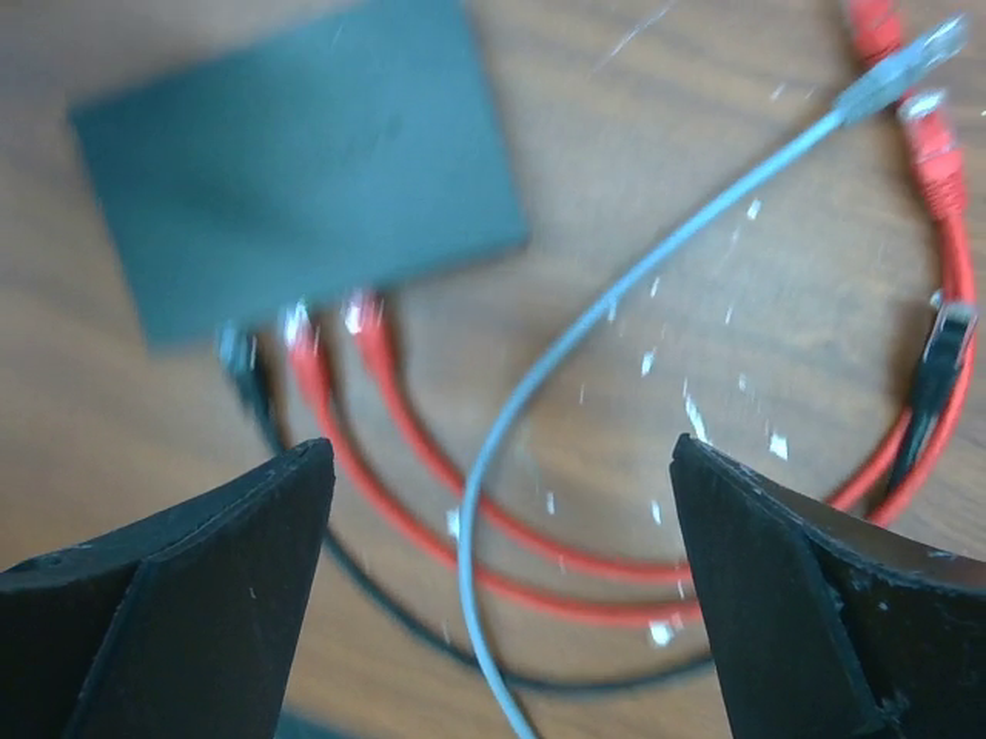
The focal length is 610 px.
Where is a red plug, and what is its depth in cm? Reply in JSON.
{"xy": [935, 162], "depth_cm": 21.5}
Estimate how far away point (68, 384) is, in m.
0.274
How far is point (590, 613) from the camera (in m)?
0.267
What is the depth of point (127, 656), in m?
0.069
